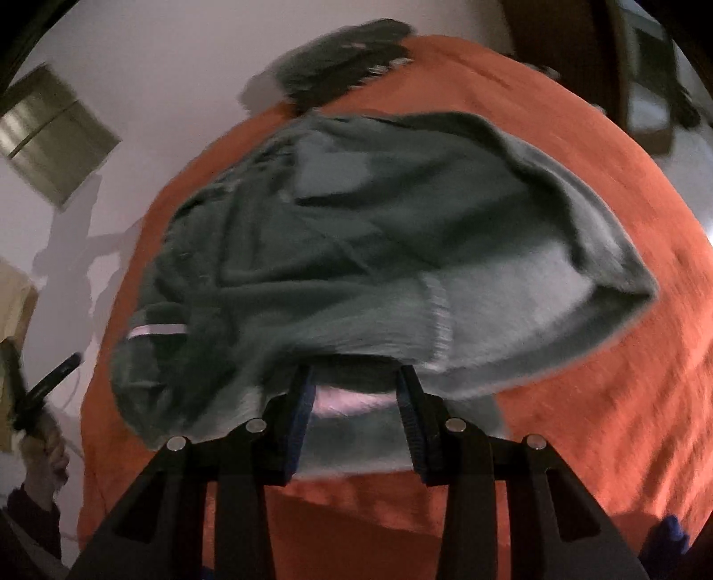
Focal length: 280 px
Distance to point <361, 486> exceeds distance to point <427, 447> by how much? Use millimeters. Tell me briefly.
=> The front-to-back separation from point <427, 447> back to point <361, 486> is 74 millimeters.
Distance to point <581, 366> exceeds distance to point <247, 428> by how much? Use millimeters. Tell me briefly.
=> From the viewpoint, point <581, 366> is farther than point <247, 428> by approximately 38 millimeters.
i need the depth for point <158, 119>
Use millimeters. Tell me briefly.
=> From where the picture was taken, point <158, 119> is about 802 millimeters away.
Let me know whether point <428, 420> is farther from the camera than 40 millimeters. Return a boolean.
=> true
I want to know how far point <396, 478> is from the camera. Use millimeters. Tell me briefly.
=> The z-distance from the camera to point <396, 478> is 139 millimeters.
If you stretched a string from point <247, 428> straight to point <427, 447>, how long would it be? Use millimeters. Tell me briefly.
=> The distance separating point <247, 428> and point <427, 447> is roughly 57 millimeters.
